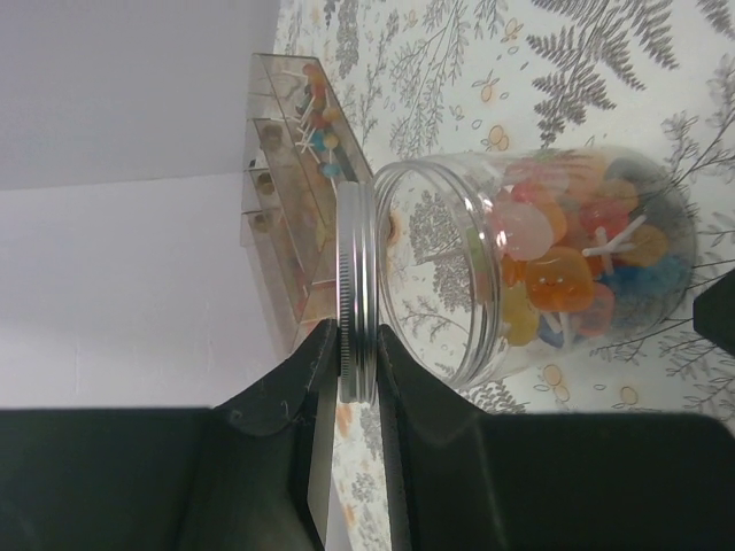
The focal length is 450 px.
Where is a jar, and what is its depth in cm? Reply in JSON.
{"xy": [503, 263], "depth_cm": 14.1}
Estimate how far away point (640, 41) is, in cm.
16.8
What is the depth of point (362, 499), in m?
0.565
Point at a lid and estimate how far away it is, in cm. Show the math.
Position in the image: (356, 203)
Edges: (355, 182), (359, 400)
Span in the image = sqrt((359 - 355)^2 + (400 - 182)^2) = 218 px
Actual span ≈ 6.9 cm
Distance = focal length * actual span / span in the image = 450 * 6.9 / 218 = 14.2 cm
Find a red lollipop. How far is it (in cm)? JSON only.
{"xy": [601, 212], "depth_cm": 14.9}
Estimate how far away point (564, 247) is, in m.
0.143
